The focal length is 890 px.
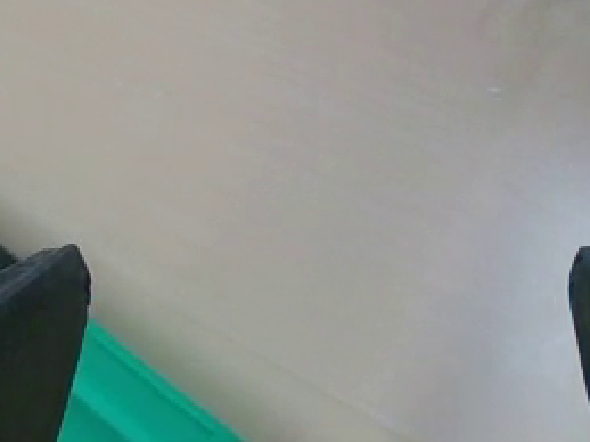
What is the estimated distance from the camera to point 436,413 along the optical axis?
0.32 meters

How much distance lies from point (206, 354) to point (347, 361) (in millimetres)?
56

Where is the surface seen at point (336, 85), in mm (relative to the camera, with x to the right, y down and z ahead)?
(18, -59, 381)

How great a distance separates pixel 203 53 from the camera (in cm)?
40.6

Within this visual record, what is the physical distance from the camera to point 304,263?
0.36 m

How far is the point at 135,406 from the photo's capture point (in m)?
0.31

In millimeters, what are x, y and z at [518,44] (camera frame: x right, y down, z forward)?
(94, -74, 366)

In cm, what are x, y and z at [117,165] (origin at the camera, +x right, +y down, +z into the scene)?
(-7.7, -2.5, 39.6)

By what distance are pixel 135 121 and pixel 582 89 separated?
194 mm

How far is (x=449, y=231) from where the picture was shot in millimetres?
344

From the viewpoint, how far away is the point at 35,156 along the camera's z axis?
40.9 centimetres

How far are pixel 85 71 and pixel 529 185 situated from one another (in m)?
0.21

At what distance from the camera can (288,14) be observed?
401 mm

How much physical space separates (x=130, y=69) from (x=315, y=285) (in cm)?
14.1

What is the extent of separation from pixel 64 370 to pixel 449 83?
25.7cm

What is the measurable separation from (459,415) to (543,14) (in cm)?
17.0

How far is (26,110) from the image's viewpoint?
420 mm

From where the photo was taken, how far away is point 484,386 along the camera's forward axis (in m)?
0.32
